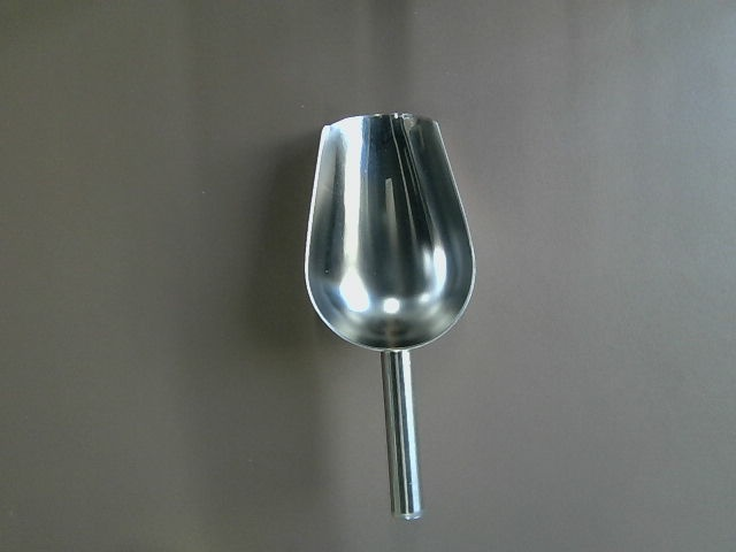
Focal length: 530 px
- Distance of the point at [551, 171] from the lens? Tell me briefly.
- The point at [551, 171] appears at a camera distance of 13.2 in.
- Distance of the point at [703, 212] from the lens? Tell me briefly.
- The point at [703, 212] appears at a camera distance of 13.2 in.
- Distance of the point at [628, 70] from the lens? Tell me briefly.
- The point at [628, 70] appears at a camera distance of 13.0 in.
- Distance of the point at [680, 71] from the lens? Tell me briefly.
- The point at [680, 71] appears at a camera distance of 13.0 in.
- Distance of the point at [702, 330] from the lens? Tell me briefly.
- The point at [702, 330] appears at a camera distance of 13.4 in.
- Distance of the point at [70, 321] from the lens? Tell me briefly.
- The point at [70, 321] appears at a camera distance of 13.7 in.
